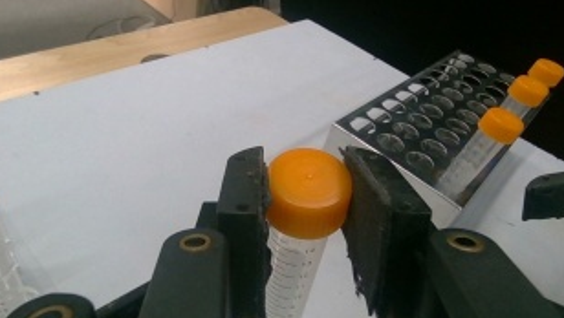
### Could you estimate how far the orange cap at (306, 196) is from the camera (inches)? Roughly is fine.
4

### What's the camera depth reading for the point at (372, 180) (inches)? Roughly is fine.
3

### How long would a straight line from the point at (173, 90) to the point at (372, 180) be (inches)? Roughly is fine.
14

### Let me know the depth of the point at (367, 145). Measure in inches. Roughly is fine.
11

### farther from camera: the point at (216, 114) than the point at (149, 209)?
yes

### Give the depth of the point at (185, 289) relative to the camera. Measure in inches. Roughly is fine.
2

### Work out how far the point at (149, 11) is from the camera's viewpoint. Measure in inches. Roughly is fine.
82

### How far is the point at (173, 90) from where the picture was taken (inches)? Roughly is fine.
16

